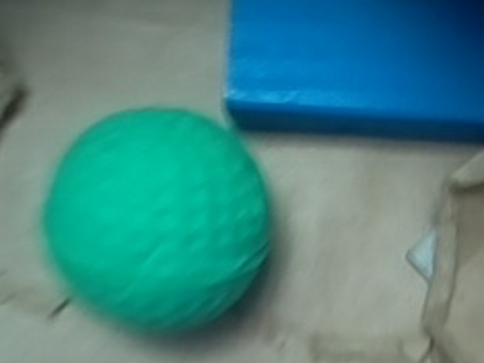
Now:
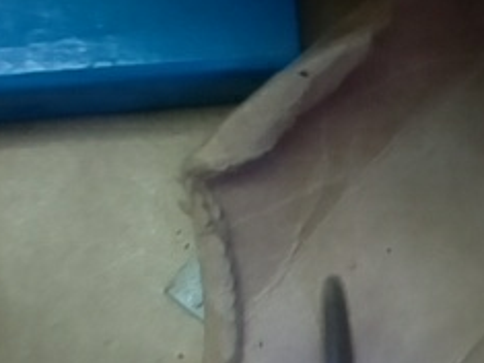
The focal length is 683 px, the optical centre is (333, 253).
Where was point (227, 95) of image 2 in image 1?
[464, 137]
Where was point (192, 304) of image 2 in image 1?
[422, 265]
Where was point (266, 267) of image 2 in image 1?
[473, 248]
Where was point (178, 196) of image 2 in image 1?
[422, 196]
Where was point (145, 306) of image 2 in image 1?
[393, 261]
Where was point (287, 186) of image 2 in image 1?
out of view
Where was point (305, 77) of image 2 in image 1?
out of view
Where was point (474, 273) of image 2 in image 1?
out of view
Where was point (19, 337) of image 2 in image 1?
[315, 266]
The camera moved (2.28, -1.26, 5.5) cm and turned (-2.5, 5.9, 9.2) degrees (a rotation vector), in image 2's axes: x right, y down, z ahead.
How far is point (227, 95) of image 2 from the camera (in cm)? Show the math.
Match in image 1: (464, 137)
Lens distortion: small
With the camera's turn undone = (464, 137) rotated by (2.5, -5.9, -9.2) degrees = (371, 94)
Parallax in x = 371 - 227 = 144 px
Pixels from centre = 371 - 333 = 38 px
Depth = (focal length · move right - pixels from centre · move ahead) / parallax = (683 · 2.28 - 38 · 5.5) / 144 = (1557.24 - 209) / 144 = 1348.24 / 144 = 9.4 cm
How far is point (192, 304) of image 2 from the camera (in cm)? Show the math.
Match in image 1: (422, 265)
Lens distortion: small
With the camera's turn undone = (422, 265) rotated by (2.5, -5.9, -9.2) degrees = (350, 227)
Parallax in x = 350 - 192 = 158 px
Pixels from centre = 350 - 333 = 17 px
Depth = (focal length · move right - pixels from centre · move ahead) / parallax = (683 · 2.28 - 17 · 5.5) / 158 = (1557.24 - 93.5) / 158 = 1463.74 / 158 = 9.3 cm
